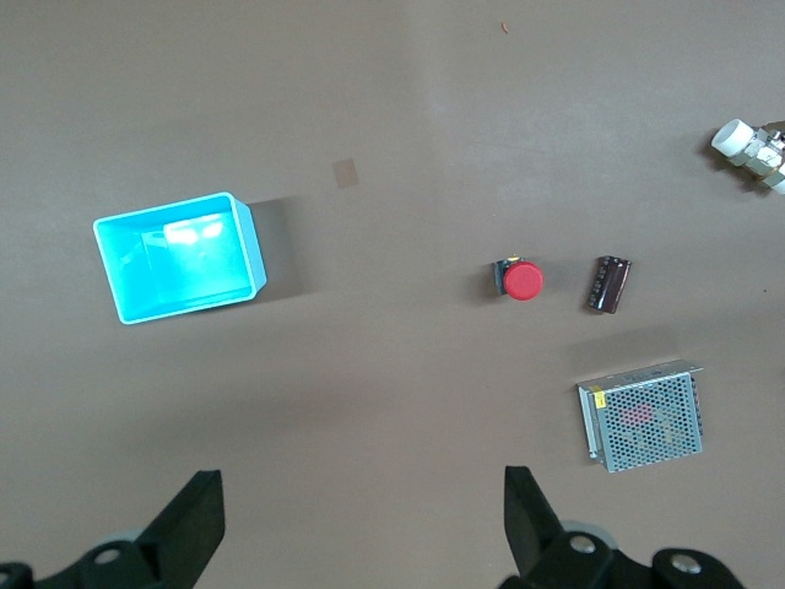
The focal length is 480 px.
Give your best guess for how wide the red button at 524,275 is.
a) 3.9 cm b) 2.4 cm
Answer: a
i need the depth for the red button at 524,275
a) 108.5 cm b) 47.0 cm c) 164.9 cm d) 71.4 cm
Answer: b
